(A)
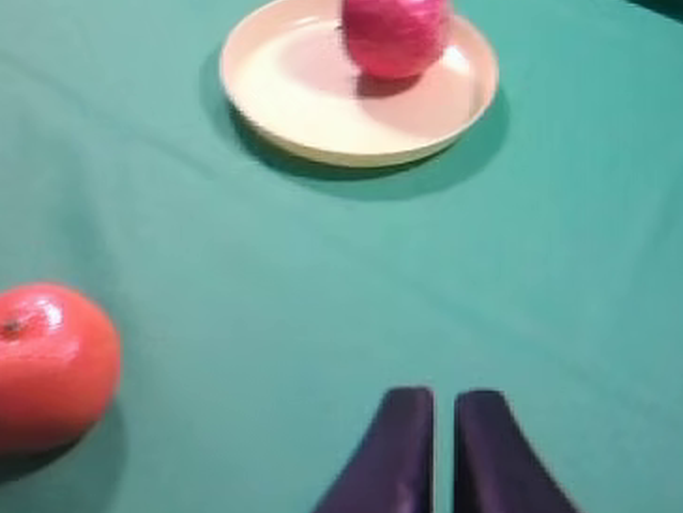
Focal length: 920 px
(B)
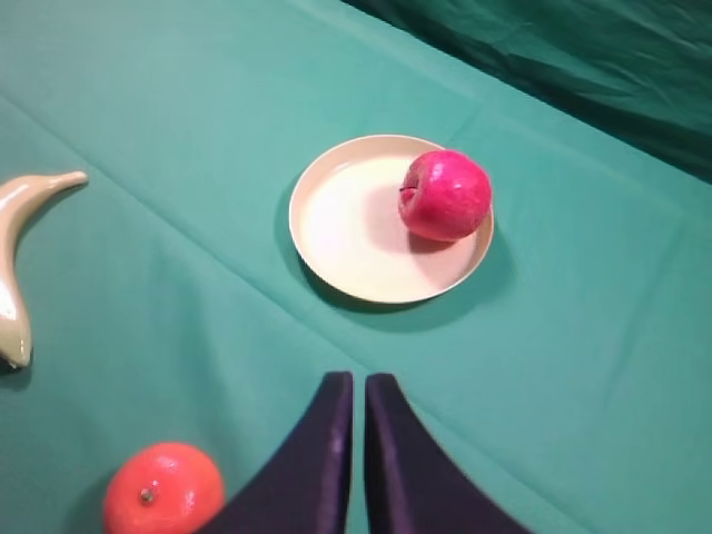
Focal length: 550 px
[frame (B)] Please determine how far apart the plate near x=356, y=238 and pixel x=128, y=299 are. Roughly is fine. Roughly 206 millimetres
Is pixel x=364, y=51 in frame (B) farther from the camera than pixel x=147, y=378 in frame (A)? Yes
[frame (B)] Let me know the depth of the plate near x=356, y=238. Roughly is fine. Roughly 505 millimetres
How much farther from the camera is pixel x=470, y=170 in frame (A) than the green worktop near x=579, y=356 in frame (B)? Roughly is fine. 137 millimetres
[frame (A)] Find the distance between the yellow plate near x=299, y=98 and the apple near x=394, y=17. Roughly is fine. Roughly 90 millimetres
